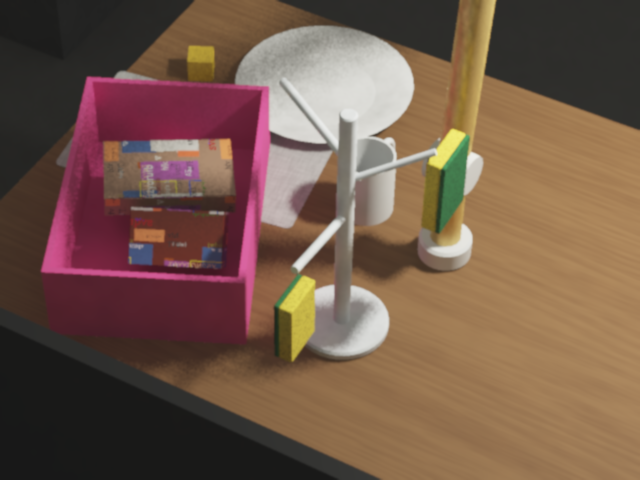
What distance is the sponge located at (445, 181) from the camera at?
2.10 m
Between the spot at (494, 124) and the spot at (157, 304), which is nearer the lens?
the spot at (157, 304)
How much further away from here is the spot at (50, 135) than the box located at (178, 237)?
1.21 m
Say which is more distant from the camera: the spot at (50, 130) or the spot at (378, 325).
the spot at (50, 130)
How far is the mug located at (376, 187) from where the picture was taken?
2.38 m
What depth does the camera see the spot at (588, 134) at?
2.57 m
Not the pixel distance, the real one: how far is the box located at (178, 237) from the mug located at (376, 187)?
0.29 m
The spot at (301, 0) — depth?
3.83 m
